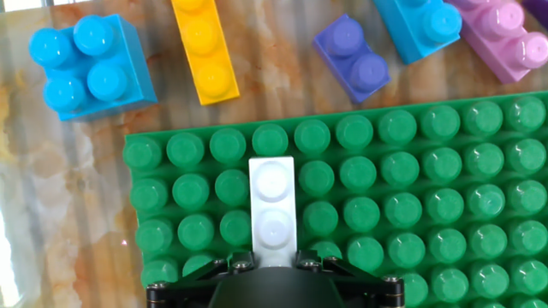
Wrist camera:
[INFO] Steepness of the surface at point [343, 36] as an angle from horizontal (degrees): 3
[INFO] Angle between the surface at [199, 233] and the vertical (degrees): 86
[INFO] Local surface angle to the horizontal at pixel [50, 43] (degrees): 3
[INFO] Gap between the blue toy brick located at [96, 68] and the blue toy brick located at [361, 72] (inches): 5
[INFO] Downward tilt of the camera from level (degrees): 86
